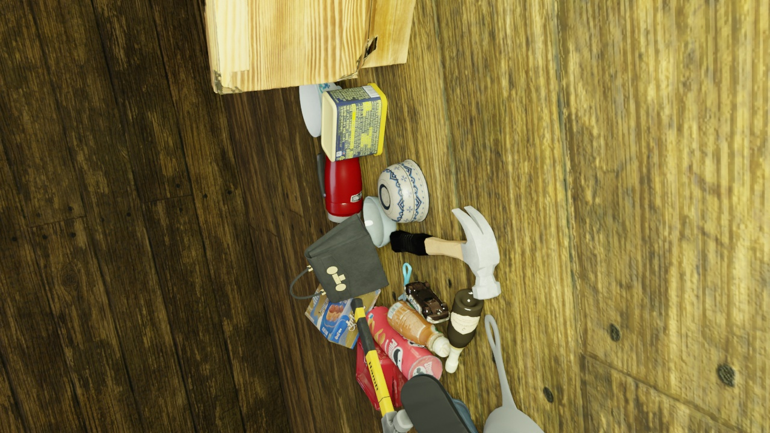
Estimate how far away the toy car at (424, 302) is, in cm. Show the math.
Opposite edges: (408, 283), (447, 320)
Physical size parallel to the image plane: about 9.8 cm
Size in pixels = sqrt((447 - 408)^2 + (320 - 283)^2) = 54 px
Focal length: about 550 px
Distance = focal length * physical size / size in pixels = 550 * 9.8 / 54 = 99.8 cm
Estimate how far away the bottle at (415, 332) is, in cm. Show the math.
Opposite edges: (390, 307), (448, 356)
Physical size parallel to the image plane: about 14.2 cm
Size in pixels = sqrt((448 - 390)^2 + (356 - 307)^2) = 76 px
Distance = focal length * physical size / size in pixels = 550 * 14.2 / 76 = 102.8 cm
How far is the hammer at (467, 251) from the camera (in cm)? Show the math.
Opposite edges: (391, 232), (499, 294)
Physical size parallel to the image plane: about 20.9 cm
Size in pixels = sqrt((499 - 391)^2 + (294 - 232)^2) = 125 px
Distance = focal length * physical size / size in pixels = 550 * 20.9 / 125 = 92.0 cm
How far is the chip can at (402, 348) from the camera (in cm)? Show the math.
Opposite edges: (368, 311), (438, 379)
Physical size parallel to the image plane: about 20.0 cm
Size in pixels = sqrt((438 - 368)^2 + (379 - 311)^2) = 98 px
Distance = focal length * physical size / size in pixels = 550 * 20.0 / 98 = 112.2 cm
